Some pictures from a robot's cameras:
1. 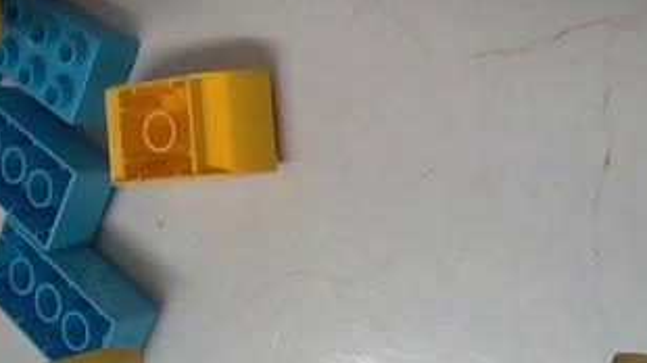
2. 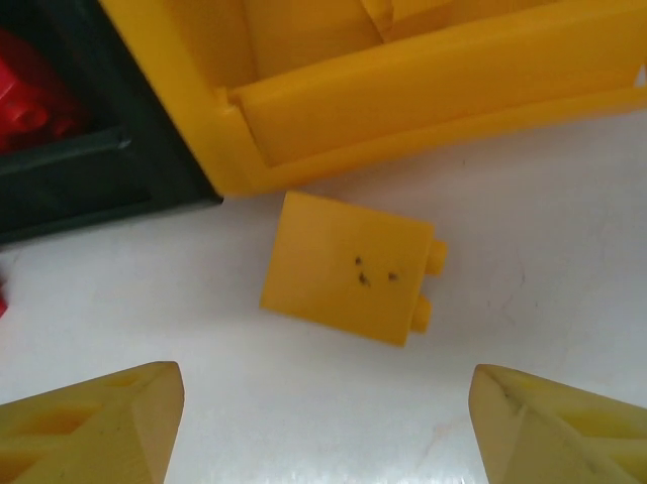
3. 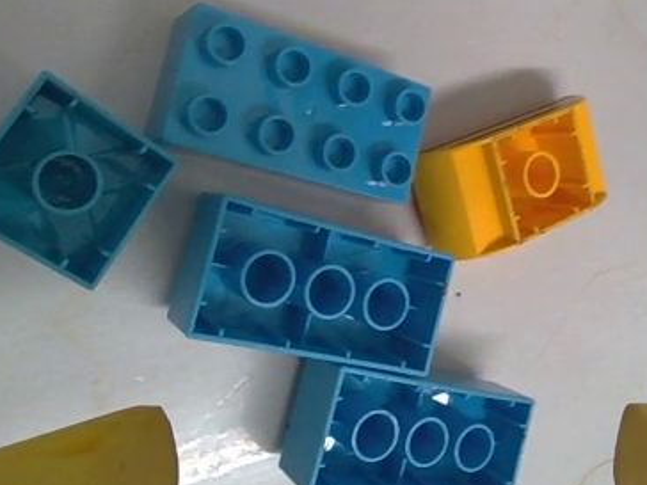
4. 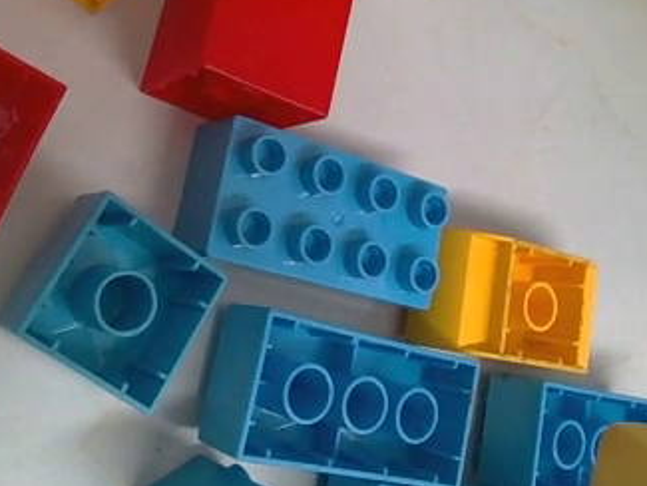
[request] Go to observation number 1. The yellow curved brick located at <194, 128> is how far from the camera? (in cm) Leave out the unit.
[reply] 24.5
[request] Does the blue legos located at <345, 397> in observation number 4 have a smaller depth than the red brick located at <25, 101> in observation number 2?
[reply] No.
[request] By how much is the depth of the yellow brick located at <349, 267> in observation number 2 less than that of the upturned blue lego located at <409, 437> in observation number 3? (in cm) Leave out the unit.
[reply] 7.8
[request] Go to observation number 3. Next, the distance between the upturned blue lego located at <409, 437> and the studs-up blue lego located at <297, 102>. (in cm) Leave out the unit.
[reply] 8.9
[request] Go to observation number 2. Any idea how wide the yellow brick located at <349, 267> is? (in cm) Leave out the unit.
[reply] 3.8
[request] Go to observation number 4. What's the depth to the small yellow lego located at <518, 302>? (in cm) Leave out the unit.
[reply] 20.9
